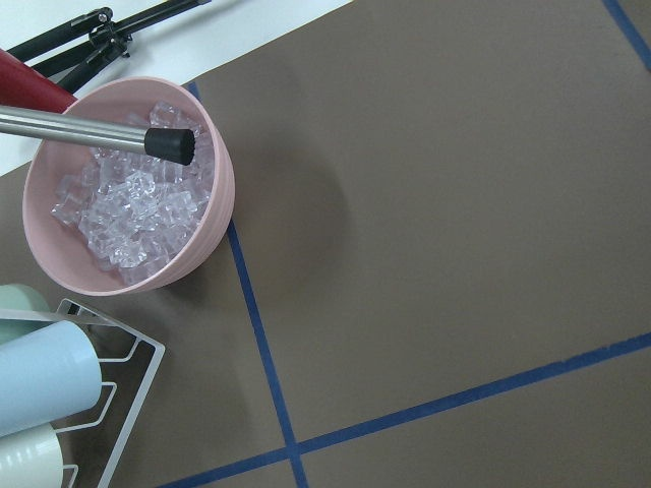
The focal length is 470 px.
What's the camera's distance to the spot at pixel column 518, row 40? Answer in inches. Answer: 16.9 in
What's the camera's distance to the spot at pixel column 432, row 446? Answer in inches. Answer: 14.9 in
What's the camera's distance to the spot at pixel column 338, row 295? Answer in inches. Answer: 16.8 in
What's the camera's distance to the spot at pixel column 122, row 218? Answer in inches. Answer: 17.2 in
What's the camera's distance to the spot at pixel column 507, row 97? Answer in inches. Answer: 16.6 in
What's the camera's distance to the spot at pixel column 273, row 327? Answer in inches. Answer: 17.2 in
